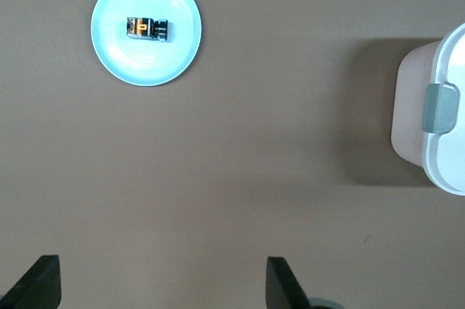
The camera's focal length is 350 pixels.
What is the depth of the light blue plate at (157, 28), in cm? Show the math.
True size ≈ 18.4 cm
Edges: (91, 28), (201, 28)
Apparent size = 201 - 91 = 110 px
Depth = focal length · true size / apparent size = 350 · 18.4 / 110 = 58.5 cm
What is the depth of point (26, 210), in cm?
65.7
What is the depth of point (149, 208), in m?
0.650
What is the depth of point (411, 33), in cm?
58.8
